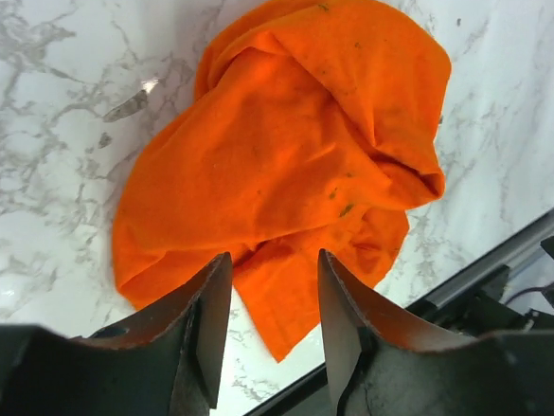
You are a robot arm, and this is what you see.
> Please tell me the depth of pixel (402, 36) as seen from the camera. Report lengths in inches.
8.0 inches.
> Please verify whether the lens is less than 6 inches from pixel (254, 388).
No.
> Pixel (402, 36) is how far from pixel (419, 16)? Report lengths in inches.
4.5 inches.
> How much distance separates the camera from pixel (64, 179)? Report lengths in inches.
7.6 inches.
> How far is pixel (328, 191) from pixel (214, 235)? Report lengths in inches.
2.5 inches.
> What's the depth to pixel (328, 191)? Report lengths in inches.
7.7 inches.
